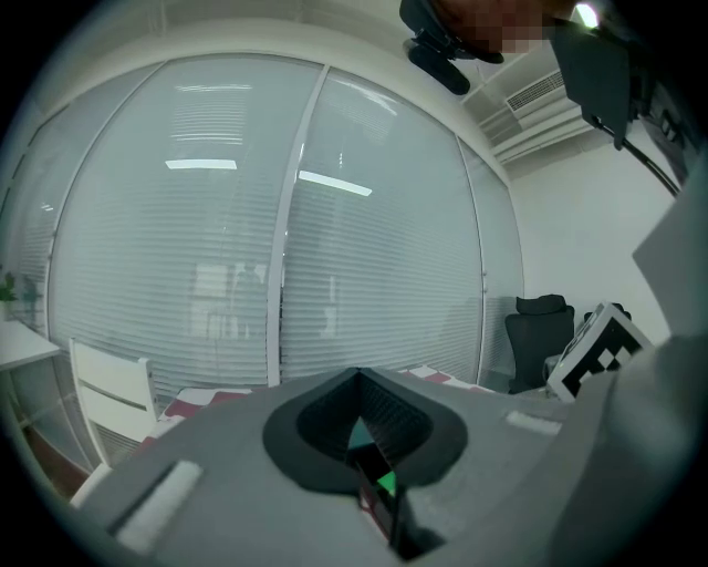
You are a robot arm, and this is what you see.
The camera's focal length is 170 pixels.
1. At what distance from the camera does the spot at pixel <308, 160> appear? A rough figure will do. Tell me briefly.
Measured from the camera, the spot at pixel <308, 160> is 48 centimeters away.
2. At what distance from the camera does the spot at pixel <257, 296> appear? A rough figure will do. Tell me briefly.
Measured from the camera, the spot at pixel <257, 296> is 40 centimeters away.
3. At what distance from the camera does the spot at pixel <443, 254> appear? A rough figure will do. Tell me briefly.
Measured from the camera, the spot at pixel <443, 254> is 70 centimeters away.
